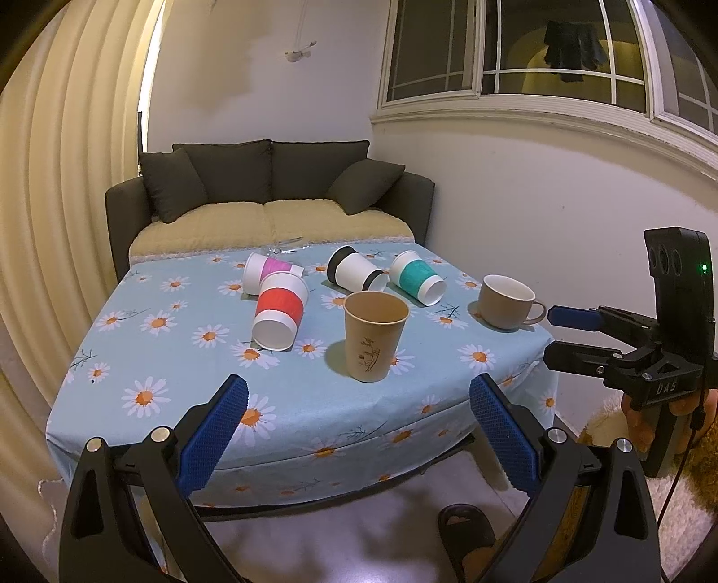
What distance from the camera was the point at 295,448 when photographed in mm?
252

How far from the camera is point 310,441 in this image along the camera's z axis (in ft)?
0.839

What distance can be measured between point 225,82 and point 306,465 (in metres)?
1.721

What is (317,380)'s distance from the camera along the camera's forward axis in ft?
0.990

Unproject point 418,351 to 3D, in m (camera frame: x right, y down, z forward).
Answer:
(0.077, 0.069, 0.366)

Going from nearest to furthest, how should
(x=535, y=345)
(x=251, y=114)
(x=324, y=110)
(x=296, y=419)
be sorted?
1. (x=296, y=419)
2. (x=535, y=345)
3. (x=251, y=114)
4. (x=324, y=110)

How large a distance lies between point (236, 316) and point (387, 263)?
373 mm

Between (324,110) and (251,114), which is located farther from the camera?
(324,110)

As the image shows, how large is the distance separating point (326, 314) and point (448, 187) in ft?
2.880

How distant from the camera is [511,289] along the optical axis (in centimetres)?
44.8

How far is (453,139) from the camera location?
94.4 cm

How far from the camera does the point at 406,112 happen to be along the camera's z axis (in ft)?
3.740

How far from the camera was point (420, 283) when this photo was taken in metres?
0.462

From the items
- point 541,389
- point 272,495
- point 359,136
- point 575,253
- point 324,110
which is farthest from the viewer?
point 359,136

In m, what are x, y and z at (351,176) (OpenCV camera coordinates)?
(-0.043, -0.586, 1.226)

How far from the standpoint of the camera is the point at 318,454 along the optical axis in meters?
0.271

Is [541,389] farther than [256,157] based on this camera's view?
No

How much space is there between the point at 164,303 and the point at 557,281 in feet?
3.118

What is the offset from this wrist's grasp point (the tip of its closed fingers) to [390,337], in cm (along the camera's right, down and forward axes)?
(3.0, 0.2, 14.5)

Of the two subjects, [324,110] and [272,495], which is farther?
[324,110]

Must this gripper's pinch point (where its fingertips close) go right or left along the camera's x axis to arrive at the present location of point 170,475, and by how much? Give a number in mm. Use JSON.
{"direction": "left", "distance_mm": 49}

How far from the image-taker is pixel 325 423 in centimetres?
26.0

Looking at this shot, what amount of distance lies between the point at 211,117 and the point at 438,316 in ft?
5.094

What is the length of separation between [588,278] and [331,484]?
765 mm

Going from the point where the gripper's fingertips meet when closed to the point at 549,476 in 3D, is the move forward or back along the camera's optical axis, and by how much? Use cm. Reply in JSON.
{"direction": "back", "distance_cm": 8.1}

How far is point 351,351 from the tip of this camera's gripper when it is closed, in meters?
0.166

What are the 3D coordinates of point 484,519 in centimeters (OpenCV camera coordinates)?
(28.3, 49.8, 43.7)
